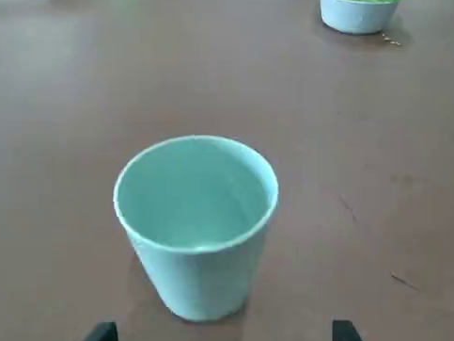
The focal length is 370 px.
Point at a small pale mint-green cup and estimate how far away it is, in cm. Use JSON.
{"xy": [195, 198], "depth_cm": 22.1}
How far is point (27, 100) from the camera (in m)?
0.368
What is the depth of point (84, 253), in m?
0.239
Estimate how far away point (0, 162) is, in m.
0.299
